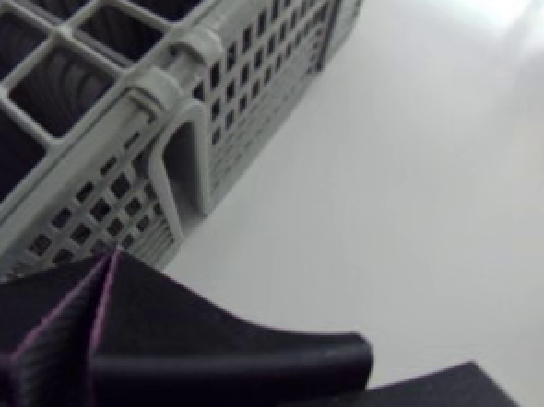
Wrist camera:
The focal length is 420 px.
Say how much deeper the spot at (404, 137) sits than the spot at (378, 371). Roughly is fine.
Answer: 4 centimetres.
Say how much deeper the spot at (480, 28) sits than the spot at (439, 273). Roughly is fine.
Answer: 6 centimetres.
Estimate the distance from the camera to the spot at (474, 240). Roughly is fine.
Answer: 20 centimetres.
Would you say the spot at (454, 266) sits under 12 centimetres away from the camera? Yes or no?
Answer: No.
Find out if the spot at (432, 113) is farther than 50 centimetres from the camera
Yes or no?
Answer: No.
